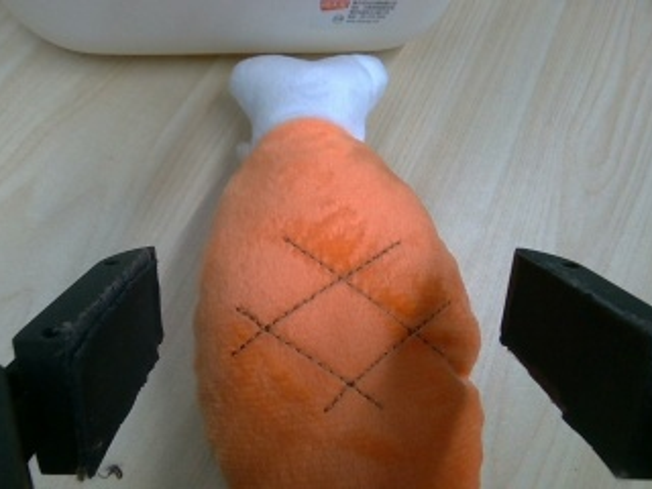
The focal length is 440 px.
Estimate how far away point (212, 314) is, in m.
0.11
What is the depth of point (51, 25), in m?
0.15
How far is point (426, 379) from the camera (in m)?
0.11
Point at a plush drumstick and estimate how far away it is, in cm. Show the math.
Pixel: (337, 331)
Endpoints: (202, 272), (457, 272)
Size in pixels = 457 - 202 = 255 px
Real size ≈ 6.7 cm
Depth = focal length × real size / size in pixels = 440 × 6.7 / 255 = 11.6 cm
